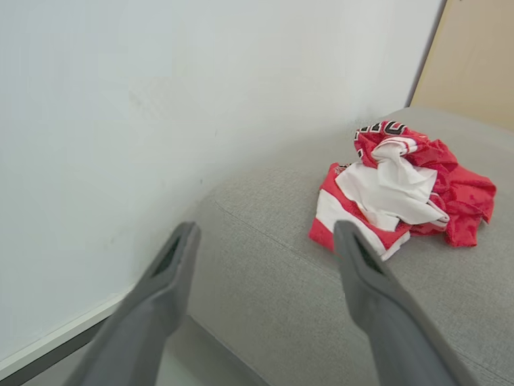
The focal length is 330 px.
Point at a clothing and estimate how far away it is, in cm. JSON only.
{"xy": [404, 192], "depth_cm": 39.2}
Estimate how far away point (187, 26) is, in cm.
50.8
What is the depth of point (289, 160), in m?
0.592
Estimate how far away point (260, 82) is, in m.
0.696
